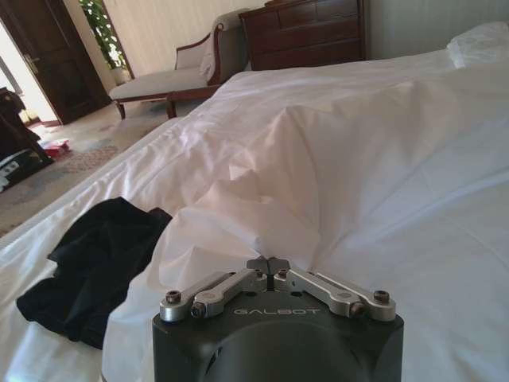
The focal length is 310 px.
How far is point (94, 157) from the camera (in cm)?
311.4
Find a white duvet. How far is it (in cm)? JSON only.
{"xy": [363, 171], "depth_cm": 40.5}
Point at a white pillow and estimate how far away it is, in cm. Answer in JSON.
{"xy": [485, 44], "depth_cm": 114.7}
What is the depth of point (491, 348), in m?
0.285
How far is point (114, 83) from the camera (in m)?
5.249
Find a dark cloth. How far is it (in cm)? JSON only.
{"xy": [106, 247], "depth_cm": 58.1}
